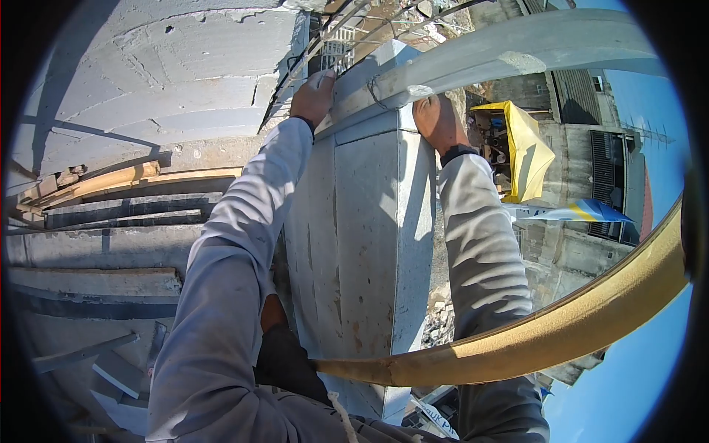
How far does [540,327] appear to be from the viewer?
0.332ft

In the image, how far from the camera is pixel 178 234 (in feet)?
1.96

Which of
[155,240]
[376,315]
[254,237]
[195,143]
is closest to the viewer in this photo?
[254,237]

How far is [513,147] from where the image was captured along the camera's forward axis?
561.0 centimetres

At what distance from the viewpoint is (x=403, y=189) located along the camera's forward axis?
28.9cm

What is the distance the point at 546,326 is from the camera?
0.10 metres

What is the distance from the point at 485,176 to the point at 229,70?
1.434ft

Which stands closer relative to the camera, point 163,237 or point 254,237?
point 254,237

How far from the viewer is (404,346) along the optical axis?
1.168 feet

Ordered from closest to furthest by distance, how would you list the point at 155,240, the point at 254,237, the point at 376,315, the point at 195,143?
the point at 254,237, the point at 376,315, the point at 155,240, the point at 195,143

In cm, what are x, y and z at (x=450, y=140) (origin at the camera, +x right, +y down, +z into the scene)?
(11.8, -10.6, 24.9)

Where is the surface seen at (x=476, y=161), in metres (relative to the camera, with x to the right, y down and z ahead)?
(0.146, -0.077, 0.235)

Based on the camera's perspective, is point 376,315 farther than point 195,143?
No

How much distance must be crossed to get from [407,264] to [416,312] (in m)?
0.10

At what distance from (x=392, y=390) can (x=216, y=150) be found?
1055 mm

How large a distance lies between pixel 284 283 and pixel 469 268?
99.1cm

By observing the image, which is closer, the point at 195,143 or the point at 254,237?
the point at 254,237

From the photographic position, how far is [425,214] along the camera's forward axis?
318 mm

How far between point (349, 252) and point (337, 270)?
0.09 metres

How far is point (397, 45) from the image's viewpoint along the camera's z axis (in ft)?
0.81

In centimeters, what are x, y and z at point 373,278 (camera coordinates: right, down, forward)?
(3.2, 8.6, 36.9)

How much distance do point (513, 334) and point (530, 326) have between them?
0.054 ft

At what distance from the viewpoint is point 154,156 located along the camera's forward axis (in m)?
0.67
